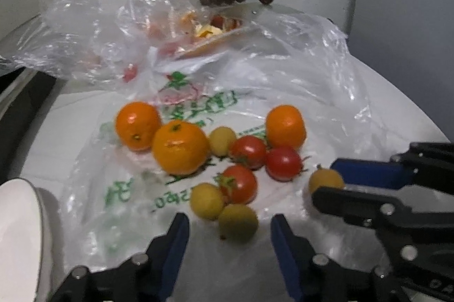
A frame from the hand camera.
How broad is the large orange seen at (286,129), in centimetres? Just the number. 3.2
